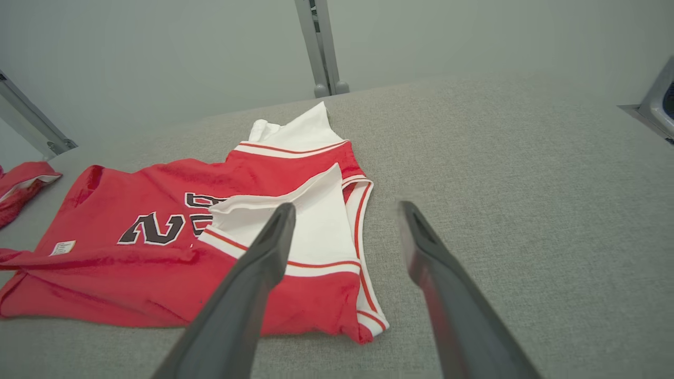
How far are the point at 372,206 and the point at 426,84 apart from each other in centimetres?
29.0

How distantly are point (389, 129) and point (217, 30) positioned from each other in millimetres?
641

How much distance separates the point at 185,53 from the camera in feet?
2.449

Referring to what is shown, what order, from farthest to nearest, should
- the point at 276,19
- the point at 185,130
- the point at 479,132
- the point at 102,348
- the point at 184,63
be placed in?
1. the point at 184,63
2. the point at 276,19
3. the point at 185,130
4. the point at 479,132
5. the point at 102,348

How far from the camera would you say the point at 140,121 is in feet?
2.975

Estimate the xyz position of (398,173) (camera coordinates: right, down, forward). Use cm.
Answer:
(7.1, -1.6, 29.4)

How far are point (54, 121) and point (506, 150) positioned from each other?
137.4 centimetres

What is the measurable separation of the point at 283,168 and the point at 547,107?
36.5cm

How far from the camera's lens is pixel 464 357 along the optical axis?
0.184ft

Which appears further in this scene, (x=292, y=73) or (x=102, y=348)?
(x=292, y=73)

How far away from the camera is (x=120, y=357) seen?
21.8cm

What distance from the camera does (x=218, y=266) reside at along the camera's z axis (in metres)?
0.242

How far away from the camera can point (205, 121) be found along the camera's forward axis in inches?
19.15

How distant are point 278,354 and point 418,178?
213 millimetres

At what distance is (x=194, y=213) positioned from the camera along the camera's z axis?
279mm

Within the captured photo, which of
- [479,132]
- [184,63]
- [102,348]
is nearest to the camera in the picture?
[102,348]

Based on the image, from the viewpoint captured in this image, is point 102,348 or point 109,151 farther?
point 109,151

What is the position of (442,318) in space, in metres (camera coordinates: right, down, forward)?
(0.028, 0.034, 0.068)

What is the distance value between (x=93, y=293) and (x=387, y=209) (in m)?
0.290

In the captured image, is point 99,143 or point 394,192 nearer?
point 394,192

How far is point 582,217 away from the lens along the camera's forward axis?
227 mm

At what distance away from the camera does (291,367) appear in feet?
0.640

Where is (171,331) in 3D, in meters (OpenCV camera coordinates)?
(-0.144, 0.127, 0.223)
